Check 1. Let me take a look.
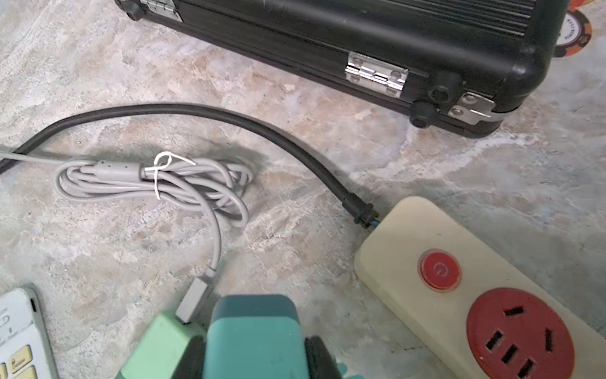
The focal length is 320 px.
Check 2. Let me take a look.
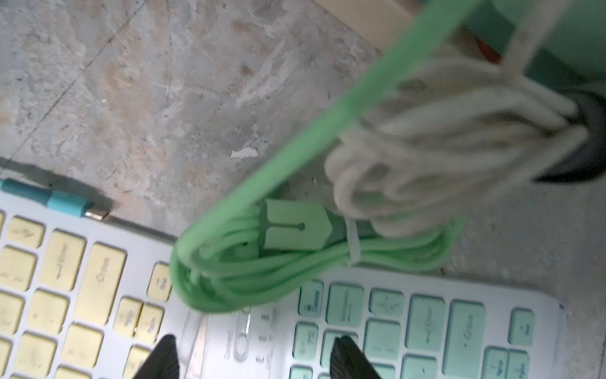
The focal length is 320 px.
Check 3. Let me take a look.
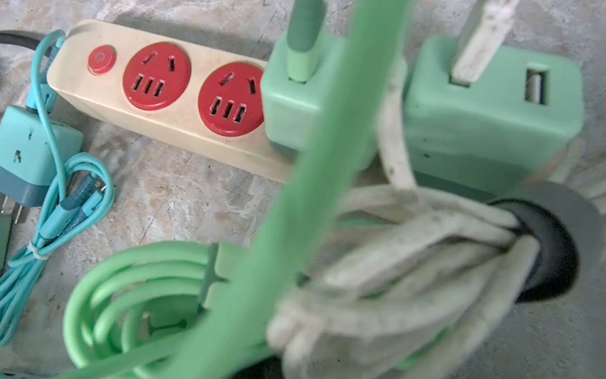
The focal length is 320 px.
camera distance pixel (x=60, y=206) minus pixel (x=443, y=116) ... 2.1in.
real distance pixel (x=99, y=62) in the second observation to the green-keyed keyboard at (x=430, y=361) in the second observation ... 7.1in.
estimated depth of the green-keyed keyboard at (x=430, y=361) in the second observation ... 5.8in.
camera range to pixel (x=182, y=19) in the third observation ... 7.6in.
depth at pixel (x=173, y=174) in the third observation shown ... 7.0in.
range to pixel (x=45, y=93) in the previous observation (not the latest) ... 4.6in.
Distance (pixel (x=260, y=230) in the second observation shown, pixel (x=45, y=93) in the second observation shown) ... 4.1in.
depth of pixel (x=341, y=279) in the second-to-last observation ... 5.6in.
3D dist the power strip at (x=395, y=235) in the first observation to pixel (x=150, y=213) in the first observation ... 5.7in.
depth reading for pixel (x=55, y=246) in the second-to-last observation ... 4.6in.
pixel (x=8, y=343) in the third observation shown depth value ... 6.6in.
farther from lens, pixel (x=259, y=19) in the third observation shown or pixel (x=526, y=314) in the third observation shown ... Pixel (x=259, y=19) in the third observation shown.
